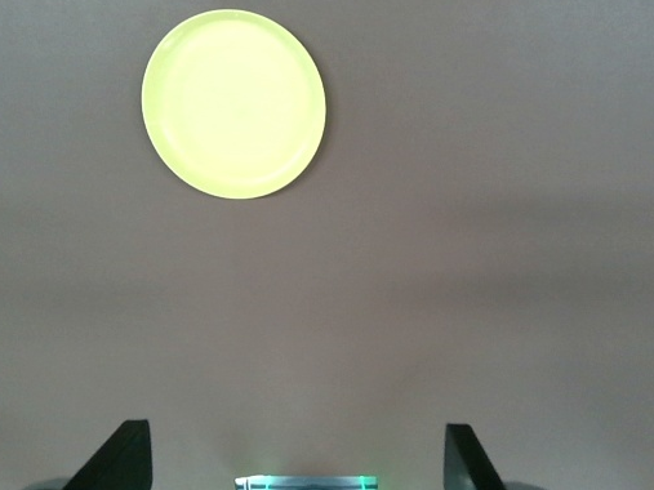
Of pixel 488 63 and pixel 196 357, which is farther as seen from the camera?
pixel 196 357

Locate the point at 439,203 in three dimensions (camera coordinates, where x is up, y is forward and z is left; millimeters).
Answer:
(46, 550, -124)

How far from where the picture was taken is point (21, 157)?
53.6 cm

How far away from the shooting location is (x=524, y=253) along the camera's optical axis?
566mm

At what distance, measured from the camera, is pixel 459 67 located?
0.507 metres

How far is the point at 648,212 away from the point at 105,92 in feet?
1.973

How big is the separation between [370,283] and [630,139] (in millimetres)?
320

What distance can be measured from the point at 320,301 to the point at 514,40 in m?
0.345

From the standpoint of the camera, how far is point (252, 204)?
55.1cm

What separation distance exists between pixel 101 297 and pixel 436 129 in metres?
0.425

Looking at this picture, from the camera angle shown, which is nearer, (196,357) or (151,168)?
(151,168)

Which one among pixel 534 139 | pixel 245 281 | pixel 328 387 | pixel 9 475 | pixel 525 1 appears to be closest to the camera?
pixel 525 1

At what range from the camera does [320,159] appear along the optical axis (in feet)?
1.760

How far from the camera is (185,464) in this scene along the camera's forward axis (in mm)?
657

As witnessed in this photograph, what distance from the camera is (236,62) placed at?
1.653ft

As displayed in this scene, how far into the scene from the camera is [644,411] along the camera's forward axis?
629 millimetres

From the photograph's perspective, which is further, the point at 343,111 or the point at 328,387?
the point at 328,387

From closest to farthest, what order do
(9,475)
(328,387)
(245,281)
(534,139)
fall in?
(534,139)
(245,281)
(328,387)
(9,475)

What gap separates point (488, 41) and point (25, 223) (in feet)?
1.747

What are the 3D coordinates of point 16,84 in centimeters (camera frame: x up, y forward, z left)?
(16.4, 51.4, 31.7)

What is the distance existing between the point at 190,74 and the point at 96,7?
0.108m

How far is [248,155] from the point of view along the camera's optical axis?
534 millimetres

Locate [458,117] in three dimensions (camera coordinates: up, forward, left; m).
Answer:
(0.133, 0.522, -0.138)
